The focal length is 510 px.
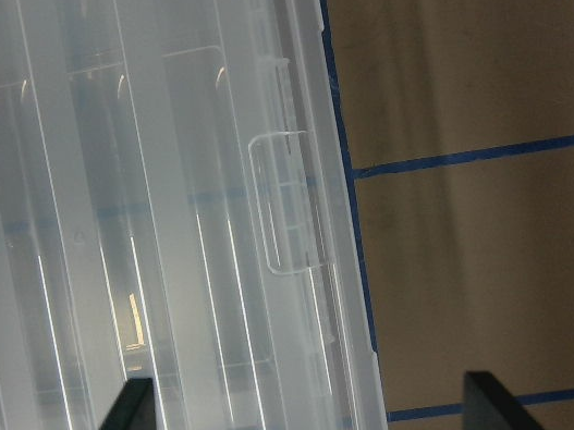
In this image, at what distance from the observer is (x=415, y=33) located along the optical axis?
18.71 inches

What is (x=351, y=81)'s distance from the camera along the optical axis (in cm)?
48.0

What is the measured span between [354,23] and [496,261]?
0.263 meters

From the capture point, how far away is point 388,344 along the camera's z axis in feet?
1.637

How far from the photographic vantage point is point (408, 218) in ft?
1.604

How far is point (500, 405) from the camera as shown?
12.7 cm

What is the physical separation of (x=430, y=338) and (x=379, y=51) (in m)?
0.278

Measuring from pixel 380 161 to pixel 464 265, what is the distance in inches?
5.01

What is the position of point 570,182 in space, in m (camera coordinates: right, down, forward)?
(0.265, -0.031, 0.483)

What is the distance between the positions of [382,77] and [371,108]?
3.0cm

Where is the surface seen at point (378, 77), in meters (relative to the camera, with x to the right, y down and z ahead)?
(0.086, -0.130, 0.479)

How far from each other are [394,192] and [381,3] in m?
0.177

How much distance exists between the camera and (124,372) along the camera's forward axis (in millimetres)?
442

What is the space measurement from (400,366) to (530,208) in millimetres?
195

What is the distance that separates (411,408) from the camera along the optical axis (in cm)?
50.4

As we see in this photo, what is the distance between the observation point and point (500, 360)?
19.62 inches

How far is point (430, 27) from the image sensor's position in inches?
18.69

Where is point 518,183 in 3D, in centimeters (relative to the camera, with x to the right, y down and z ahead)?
(21.8, -3.0, 48.4)
